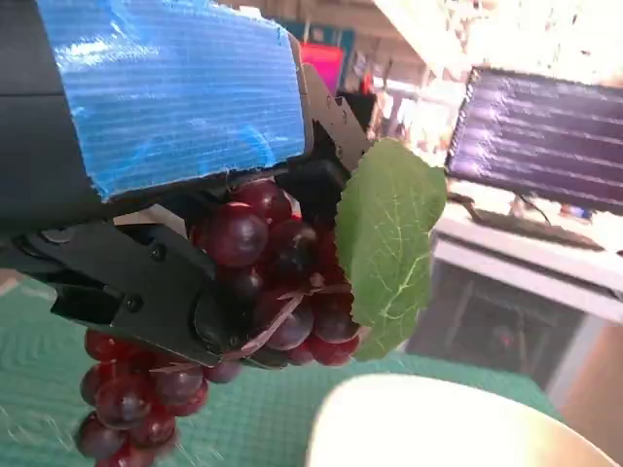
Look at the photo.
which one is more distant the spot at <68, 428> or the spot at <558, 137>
the spot at <558, 137>
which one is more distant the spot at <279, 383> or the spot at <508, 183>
the spot at <508, 183>
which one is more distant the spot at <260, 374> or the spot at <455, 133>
the spot at <455, 133>
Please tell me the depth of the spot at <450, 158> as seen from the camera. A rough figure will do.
1.4 metres
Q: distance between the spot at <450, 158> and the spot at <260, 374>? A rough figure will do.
1.2 metres
